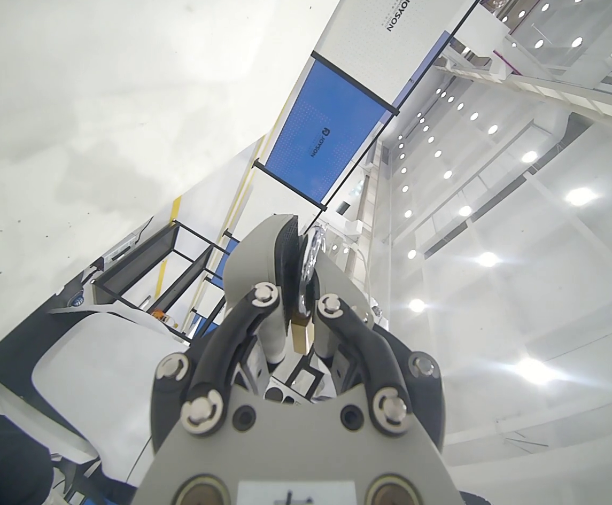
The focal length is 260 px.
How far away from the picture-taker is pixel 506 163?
24.019 feet

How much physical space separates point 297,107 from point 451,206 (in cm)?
766.4

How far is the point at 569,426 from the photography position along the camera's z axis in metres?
5.049

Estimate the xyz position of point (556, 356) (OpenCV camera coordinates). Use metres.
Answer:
(5.768, 2.410, 5.584)

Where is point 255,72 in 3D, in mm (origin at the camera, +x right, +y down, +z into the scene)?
(-72, -256, 346)

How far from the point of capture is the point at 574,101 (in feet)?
17.940

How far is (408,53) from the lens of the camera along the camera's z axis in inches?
88.90

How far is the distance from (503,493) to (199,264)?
8534 millimetres

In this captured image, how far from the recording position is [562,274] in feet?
18.809

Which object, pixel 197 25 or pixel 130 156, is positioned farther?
pixel 130 156

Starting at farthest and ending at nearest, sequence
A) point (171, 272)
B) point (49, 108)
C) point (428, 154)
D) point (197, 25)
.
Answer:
point (428, 154), point (171, 272), point (197, 25), point (49, 108)

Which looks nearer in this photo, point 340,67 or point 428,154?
point 340,67

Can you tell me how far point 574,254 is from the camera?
18.238 feet

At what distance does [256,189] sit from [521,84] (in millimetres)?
8510

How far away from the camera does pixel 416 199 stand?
31.943 ft

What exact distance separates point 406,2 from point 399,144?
33.004 ft

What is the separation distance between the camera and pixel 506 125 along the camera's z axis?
7422mm

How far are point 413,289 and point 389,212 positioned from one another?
3298 millimetres

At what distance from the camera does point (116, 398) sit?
1.180ft

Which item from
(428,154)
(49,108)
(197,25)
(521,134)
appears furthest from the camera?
(428,154)

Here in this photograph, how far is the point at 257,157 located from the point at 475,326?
762.6cm

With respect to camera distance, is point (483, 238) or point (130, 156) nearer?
point (130, 156)

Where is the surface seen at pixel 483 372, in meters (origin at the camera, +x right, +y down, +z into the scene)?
(4.843, 3.292, 6.872)
